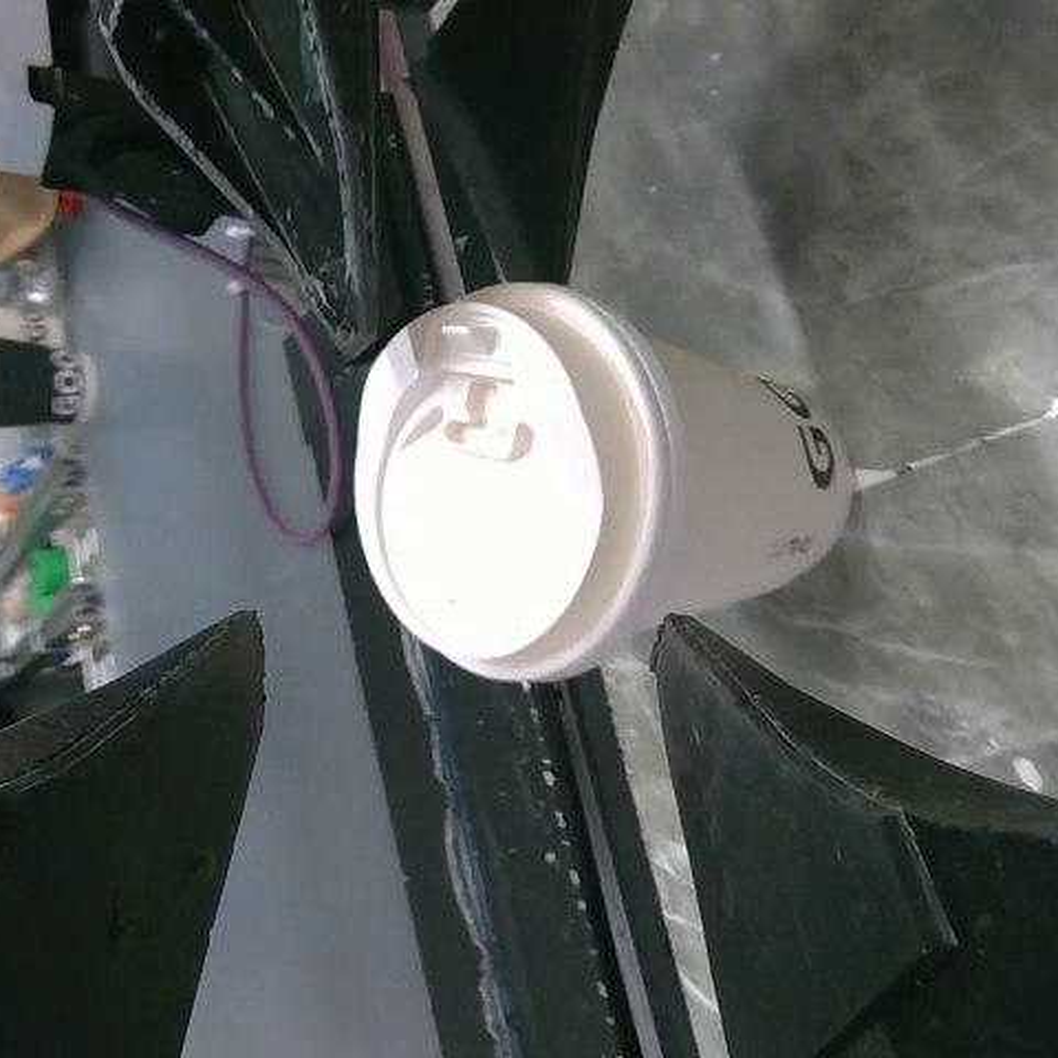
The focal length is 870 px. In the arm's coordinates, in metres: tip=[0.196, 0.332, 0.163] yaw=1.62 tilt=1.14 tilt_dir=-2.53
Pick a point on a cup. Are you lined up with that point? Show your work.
Cup: pixel (571, 483)
Where the gripper would land, going straight down: (614, 616)
Error right in the image ≈ -0.003 m
Error up in the image ≈ 0.027 m
Image right, in the arm's axes = (cos(yaw), sin(yaw)) = (cos(1.62), sin(1.62)) = (-0.049, 0.999)
Image up, in the arm's axes = (-sin(yaw), cos(yaw)) = (-0.999, -0.049)
Move = error right × image right + error up × image up = -0.003 × (-0.049, 0.999) + 0.027 × (-0.999, -0.049) = (-0.027, -0.004) m
New position = tip + move = (0.196, 0.332) + (-0.027, -0.004) = (0.169, 0.328) m
Length of the move = √((-0.027)² + (-0.004)²) = 0.027 m
Lined up (within 0.02 m)? 0.027 ≥ 0.02, so no
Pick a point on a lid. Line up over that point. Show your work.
Lid: pixel (479, 483)
Where the gripper would land, going straight down: (614, 616)
Error right in the image ≈ -0.030 m
Error up in the image ≈ 0.027 m
Image right, in the arm's axes = (cos(yaw), sin(yaw)) = (cos(1.62), sin(1.62)) = (-0.049, 0.999)
Image up, in the arm's axes = (-sin(yaw), cos(yaw)) = (-0.999, -0.049)
Move = error right × image right + error up × image up = -0.030 × (-0.049, 0.999) + 0.027 × (-0.999, -0.049) = (-0.026, -0.031) m
New position = tip + move = (0.196, 0.332) + (-0.026, -0.031) = (0.170, 0.301) m
Length of the move = √((-0.026)² + (-0.031)²) = 0.040 m
Already lined up (within 0.02 m)? 0.040 ≥ 0.02, so no
